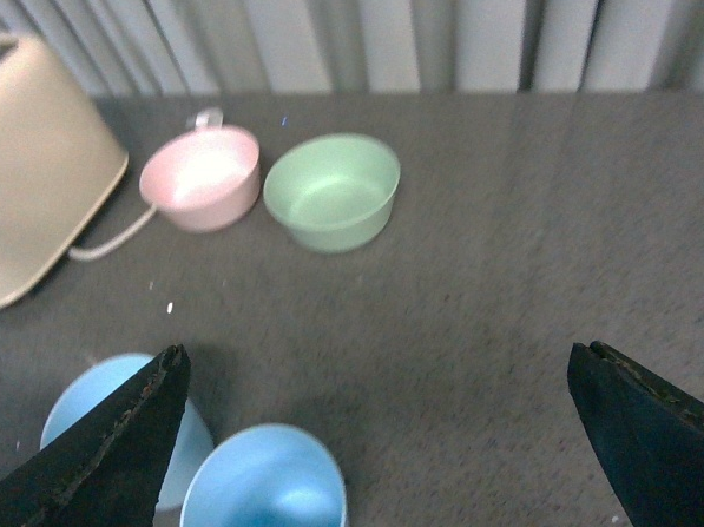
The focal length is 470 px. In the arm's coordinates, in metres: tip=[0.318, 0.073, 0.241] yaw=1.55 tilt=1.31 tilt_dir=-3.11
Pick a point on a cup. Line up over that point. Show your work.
Cup: at (272, 476)
Where the gripper would land: below the image
Error right in the image ≈ -0.074 m
Error up in the image ≈ 0.039 m
Image right, in the arm's axes = (cos(yaw), sin(yaw)) = (cos(1.55), sin(1.55)) = (0.021, 1.000)
Image up, in the arm's axes = (-sin(yaw), cos(yaw)) = (-1.000, 0.021)
Move = error right * image right + error up * image up = -0.074 * (0.021, 1.000) + 0.039 * (-1.000, 0.021) = (-0.041, -0.073) m
Goal = tip + move = (0.318, 0.073) + (-0.041, -0.073) = (0.277, 0.000) m
Length of the move = sqrt((-0.041)^2 + (-0.073)^2) = 0.084 m
Lined up before moving (within 0.02 m)? 0.084 >= 0.02, so no
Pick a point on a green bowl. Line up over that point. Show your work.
Green bowl: at (330, 190)
Where the gripper would land: below the image
Error right in the image ≈ -0.042 m
Error up in the image ≈ 0.305 m
Image right, in the arm's axes = (cos(yaw), sin(yaw)) = (cos(1.55), sin(1.55)) = (0.021, 1.000)
Image up, in the arm's axes = (-sin(yaw), cos(yaw)) = (-1.000, 0.021)
Move = error right * image right + error up * image up = -0.042 * (0.021, 1.000) + 0.305 * (-1.000, 0.021) = (-0.306, -0.036) m
Goal = tip + move = (0.318, 0.073) + (-0.306, -0.036) = (0.012, 0.037) m
Length of the move = sqrt((-0.306)^2 + (-0.036)^2) = 0.308 m
Lined up before moving (within 0.02 m)? 0.308 >= 0.02, so no
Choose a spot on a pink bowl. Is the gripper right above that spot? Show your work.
Pink bowl: at (202, 179)
Where the gripper would land: below the image
Error right in the image ≈ -0.176 m
Error up in the image ≈ 0.340 m
Image right, in the arm's axes = (cos(yaw), sin(yaw)) = (cos(1.55), sin(1.55)) = (0.021, 1.000)
Image up, in the arm's axes = (-sin(yaw), cos(yaw)) = (-1.000, 0.021)
Move = error right * image right + error up * image up = -0.176 * (0.021, 1.000) + 0.340 * (-1.000, 0.021) = (-0.344, -0.169) m
Goal = tip + move = (0.318, 0.073) + (-0.344, -0.169) = (-0.026, -0.096) m
Length of the move = sqrt((-0.344)^2 + (-0.169)^2) = 0.383 m
Lined up (within 0.02 m)? 0.383 >= 0.02, so no
